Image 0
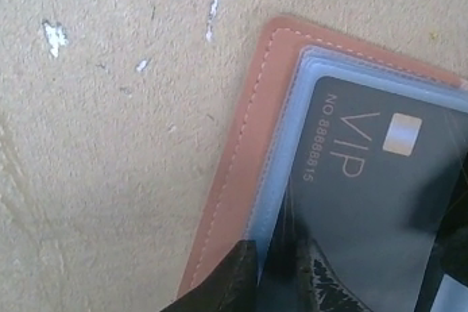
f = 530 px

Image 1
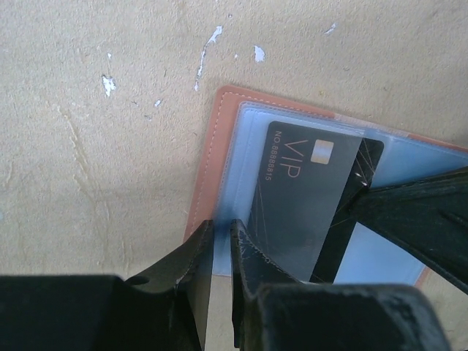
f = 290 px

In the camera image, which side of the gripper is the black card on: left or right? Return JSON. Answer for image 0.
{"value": "right"}

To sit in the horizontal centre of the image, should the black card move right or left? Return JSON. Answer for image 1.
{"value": "left"}

